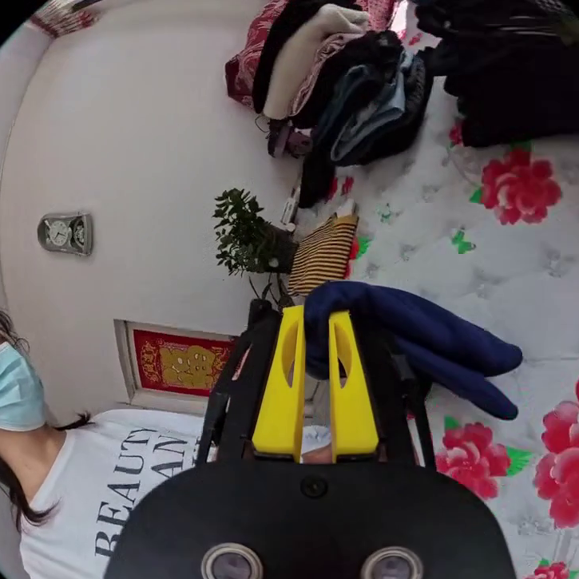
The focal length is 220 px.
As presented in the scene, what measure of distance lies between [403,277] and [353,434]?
16.12 inches

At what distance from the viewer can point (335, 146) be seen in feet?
1.741

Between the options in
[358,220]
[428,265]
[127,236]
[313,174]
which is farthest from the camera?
[127,236]

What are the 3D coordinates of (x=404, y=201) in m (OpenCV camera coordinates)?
(0.248, -0.198, 0.437)

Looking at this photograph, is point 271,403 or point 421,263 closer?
point 271,403

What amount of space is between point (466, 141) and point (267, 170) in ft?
3.765

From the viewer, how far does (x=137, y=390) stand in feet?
4.725

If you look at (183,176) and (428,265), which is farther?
(183,176)

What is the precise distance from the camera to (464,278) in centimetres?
27.4

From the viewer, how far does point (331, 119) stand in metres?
0.454

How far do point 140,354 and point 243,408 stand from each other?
1.772 metres

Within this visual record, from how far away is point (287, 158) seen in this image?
4.006 feet

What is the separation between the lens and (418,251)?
378 mm

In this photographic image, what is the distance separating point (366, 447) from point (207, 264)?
1.371 metres

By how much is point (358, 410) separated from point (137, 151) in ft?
5.211

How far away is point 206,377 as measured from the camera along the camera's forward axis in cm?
156.9

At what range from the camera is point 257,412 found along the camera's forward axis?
0.067 meters

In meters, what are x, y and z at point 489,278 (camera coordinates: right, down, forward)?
(0.269, -0.022, 0.230)

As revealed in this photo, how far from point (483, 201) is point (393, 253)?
21.7 cm

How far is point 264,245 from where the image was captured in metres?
0.895

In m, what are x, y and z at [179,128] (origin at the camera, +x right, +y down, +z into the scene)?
(-0.651, -0.951, 1.055)

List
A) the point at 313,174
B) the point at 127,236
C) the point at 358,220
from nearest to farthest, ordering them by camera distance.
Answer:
1. the point at 358,220
2. the point at 313,174
3. the point at 127,236

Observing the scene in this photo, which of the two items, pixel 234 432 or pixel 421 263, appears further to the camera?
pixel 421 263
